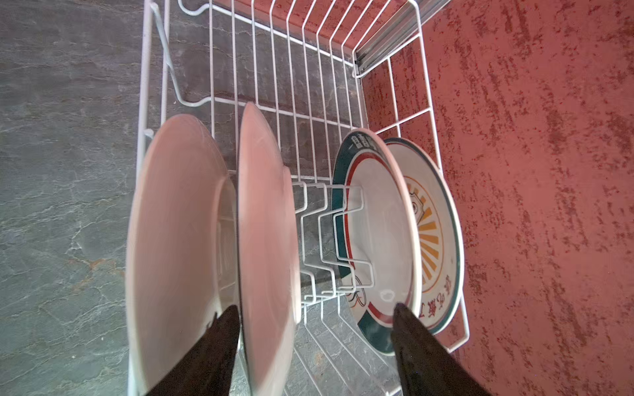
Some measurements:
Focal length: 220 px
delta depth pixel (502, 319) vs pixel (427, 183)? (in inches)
4.0
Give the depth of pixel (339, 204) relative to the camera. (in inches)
12.0
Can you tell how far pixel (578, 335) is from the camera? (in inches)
9.8
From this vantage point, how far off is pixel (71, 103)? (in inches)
7.9
